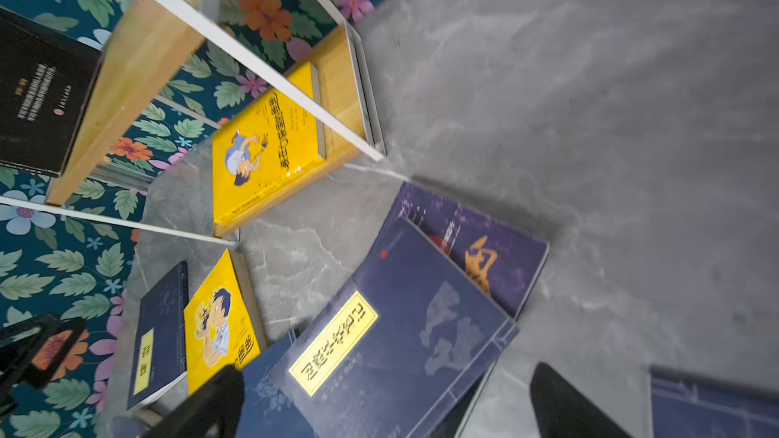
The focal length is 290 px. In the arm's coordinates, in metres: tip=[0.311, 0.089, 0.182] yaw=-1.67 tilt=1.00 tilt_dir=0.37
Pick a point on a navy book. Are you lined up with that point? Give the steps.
Navy book: pixel (408, 333)
Spot straight below the gripper: (497, 355)
Offset right in the image: about -0.072 m
Offset up in the image: about 0.014 m
Image right, in the arm's axes = (cos(yaw), sin(yaw)) = (cos(-1.67), sin(-1.67)) = (-0.099, -0.995)
Image up, in the arm's axes = (-sin(yaw), cos(yaw)) = (0.995, -0.099)
Move = offset right * image right + offset up * image up = -0.072 * (-0.099, -0.995) + 0.014 * (0.995, -0.099) = (0.021, 0.070) m
New position = tip + move = (0.311, 0.089) + (0.021, 0.070) = (0.332, 0.159) m
Length of the move = sqrt(0.021^2 + 0.070^2) = 0.073 m
Lined up (within 0.02 m)? 0.073 >= 0.02, so no
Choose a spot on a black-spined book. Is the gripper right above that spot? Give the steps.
Black-spined book: pixel (42, 96)
Spot straight below the gripper: (497, 355)
Offset right in the image: about -0.344 m
Offset up in the image: about 0.219 m
Image right, in the arm's axes = (cos(yaw), sin(yaw)) = (cos(-1.67), sin(-1.67)) = (-0.099, -0.995)
Image up, in the arm's axes = (-sin(yaw), cos(yaw)) = (0.995, -0.099)
Move = offset right * image right + offset up * image up = -0.344 * (-0.099, -0.995) + 0.219 * (0.995, -0.099) = (0.252, 0.321) m
New position = tip + move = (0.311, 0.089) + (0.252, 0.321) = (0.563, 0.410) m
Length of the move = sqrt(0.252^2 + 0.321^2) = 0.408 m
Lined up (within 0.02 m)? 0.408 >= 0.02, so no
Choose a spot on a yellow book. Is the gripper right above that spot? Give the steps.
Yellow book: pixel (267, 146)
Spot straight below the gripper: (497, 355)
Offset right in the image: about -0.254 m
Offset up in the image: about 0.234 m
Image right, in the arm's axes = (cos(yaw), sin(yaw)) = (cos(-1.67), sin(-1.67)) = (-0.099, -0.995)
Image up, in the arm's axes = (-sin(yaw), cos(yaw)) = (0.995, -0.099)
Move = offset right * image right + offset up * image up = -0.254 * (-0.099, -0.995) + 0.234 * (0.995, -0.099) = (0.258, 0.230) m
New position = tip + move = (0.311, 0.089) + (0.258, 0.230) = (0.569, 0.319) m
Length of the move = sqrt(0.258^2 + 0.230^2) = 0.346 m
Lined up (within 0.02 m)? 0.346 >= 0.02, so no
